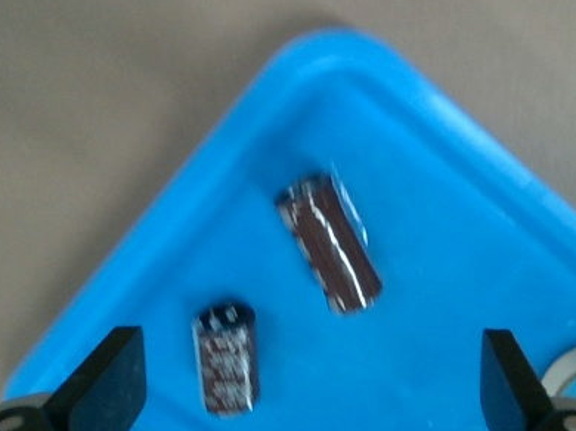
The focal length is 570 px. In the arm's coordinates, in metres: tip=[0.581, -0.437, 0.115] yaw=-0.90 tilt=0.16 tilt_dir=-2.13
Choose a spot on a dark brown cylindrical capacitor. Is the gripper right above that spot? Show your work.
Dark brown cylindrical capacitor: at (319, 217)
Going straight down, the gripper lands at: (314, 237)
Offset right in the picture ≈ 0.002 m
Offset up in the picture ≈ 0.010 m
Picture right, in the arm's axes = (cos(yaw), sin(yaw)) = (cos(-0.90), sin(-0.90)) = (0.622, -0.783)
Picture up, in the arm's axes = (-sin(yaw), cos(yaw)) = (0.783, 0.622)
Move = offset right × picture right + offset up × picture up = 0.002 × (0.622, -0.783) + 0.010 × (0.783, 0.622) = (0.009, 0.005) m
Target = tip + move = (0.581, -0.437) + (0.009, 0.005) = (0.590, -0.432) m
Distance to move = √(0.009² + 0.005²) = 0.010 m
Lined up (within 0.02 m)? 0.010 < 0.02, so yes
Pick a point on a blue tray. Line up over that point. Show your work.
Blue tray: at (477, 248)
Going straight down, the gripper lands at: (314, 237)
Offset right in the picture ≈ 0.081 m
Offset up in the picture ≈ -0.021 m
Picture right, in the arm's axes = (cos(yaw), sin(yaw)) = (cos(-0.90), sin(-0.90)) = (0.622, -0.783)
Picture up, in the arm's axes = (-sin(yaw), cos(yaw)) = (0.783, 0.622)
Move = offset right × picture right + offset up × picture up = 0.081 × (0.622, -0.783) + (-0.021) × (0.783, 0.622) = (0.034, -0.076) m
Target = tip + move = (0.581, -0.437) + (0.034, -0.076) = (0.615, -0.513) m
Distance to move = √(0.034² + (-0.076)²) = 0.083 m
Lined up before moving (within 0.02 m)? 0.083 ≥ 0.02, so no
